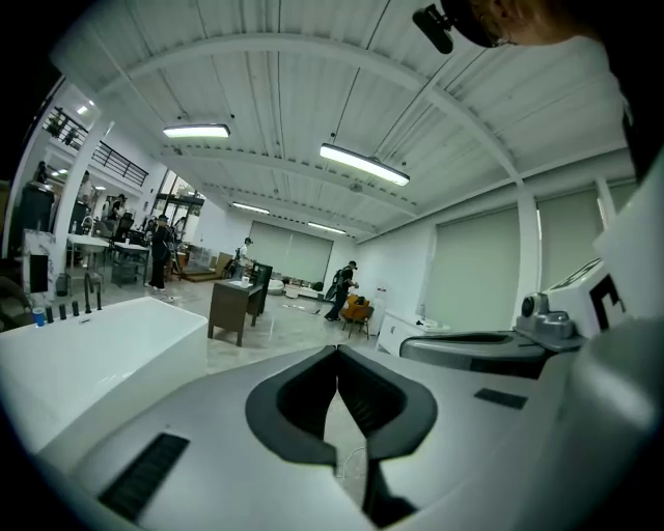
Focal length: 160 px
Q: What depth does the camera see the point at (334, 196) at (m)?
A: Looks like 3.41 m.
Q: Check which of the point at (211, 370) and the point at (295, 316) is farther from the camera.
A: My answer is the point at (295, 316).
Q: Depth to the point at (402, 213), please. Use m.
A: Roughly 3.35 m.
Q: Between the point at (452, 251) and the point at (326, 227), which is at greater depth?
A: The point at (326, 227), by depth.
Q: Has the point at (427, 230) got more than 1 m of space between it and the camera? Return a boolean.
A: True
